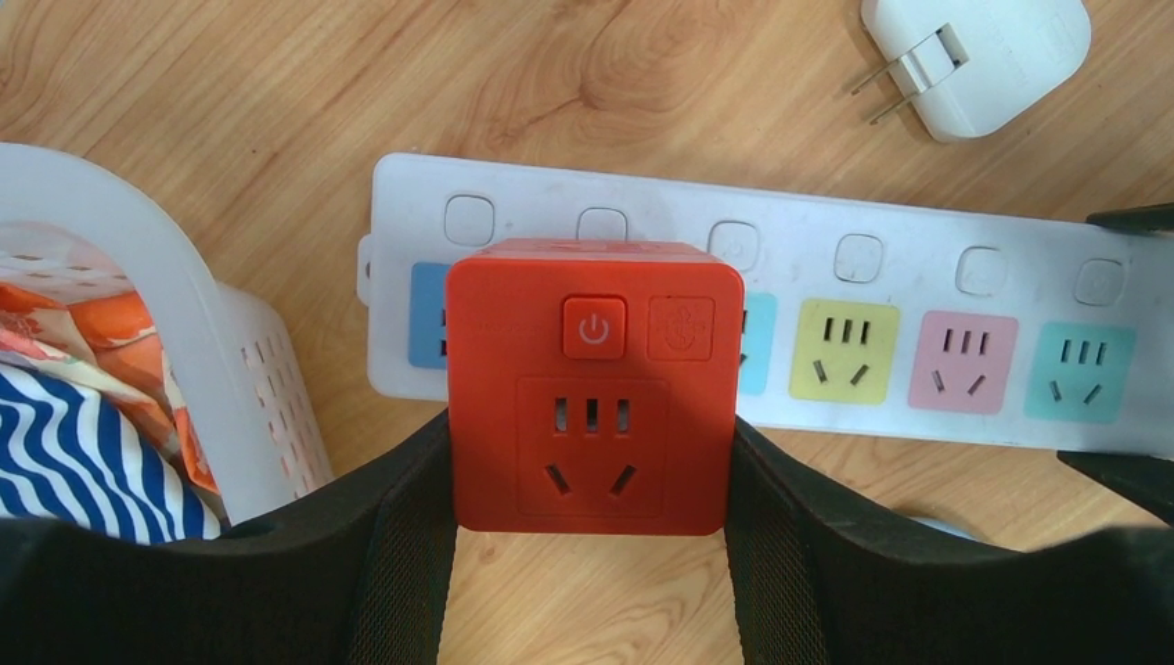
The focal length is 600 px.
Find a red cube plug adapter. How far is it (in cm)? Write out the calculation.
Pixel: (589, 388)
Edge pixels: (448, 384), (735, 391)
Size in the image = sqrt((735 - 448)**2 + (391 - 384)**2) = 287 px
Real size ~ 5.8 cm
Depth = focal length * real size / size in the image = 600 * 5.8 / 287 = 12.1 cm
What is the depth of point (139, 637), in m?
0.043
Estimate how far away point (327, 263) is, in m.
0.216
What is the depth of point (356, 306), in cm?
21.9
